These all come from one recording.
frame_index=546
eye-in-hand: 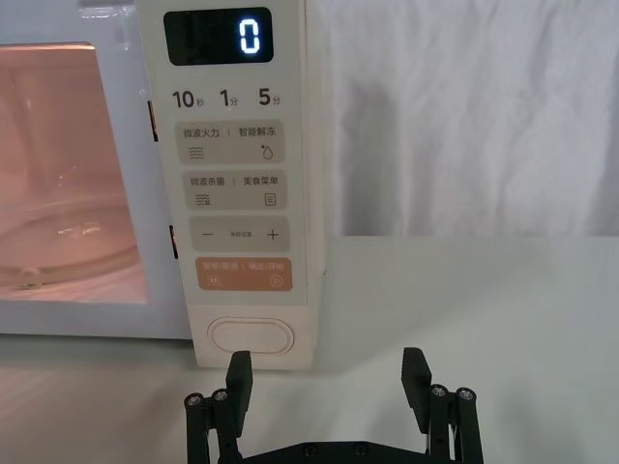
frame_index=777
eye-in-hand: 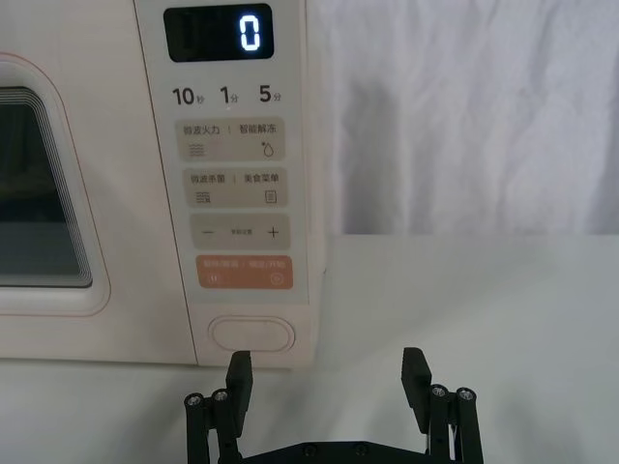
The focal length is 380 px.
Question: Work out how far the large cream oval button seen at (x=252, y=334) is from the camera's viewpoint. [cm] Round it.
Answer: about 25 centimeters

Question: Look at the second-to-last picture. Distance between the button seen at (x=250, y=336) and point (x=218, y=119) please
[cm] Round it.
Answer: about 14 centimeters

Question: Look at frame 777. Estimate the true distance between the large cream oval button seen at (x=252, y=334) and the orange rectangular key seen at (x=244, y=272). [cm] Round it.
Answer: about 5 centimeters

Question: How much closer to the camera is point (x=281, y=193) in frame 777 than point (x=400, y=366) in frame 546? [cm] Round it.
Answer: 7 centimeters

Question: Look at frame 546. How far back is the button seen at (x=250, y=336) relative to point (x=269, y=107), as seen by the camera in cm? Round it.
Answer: about 6 centimeters

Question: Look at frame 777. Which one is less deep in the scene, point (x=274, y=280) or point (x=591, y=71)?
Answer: point (x=274, y=280)

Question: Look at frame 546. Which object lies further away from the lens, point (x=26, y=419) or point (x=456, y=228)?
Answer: point (x=456, y=228)

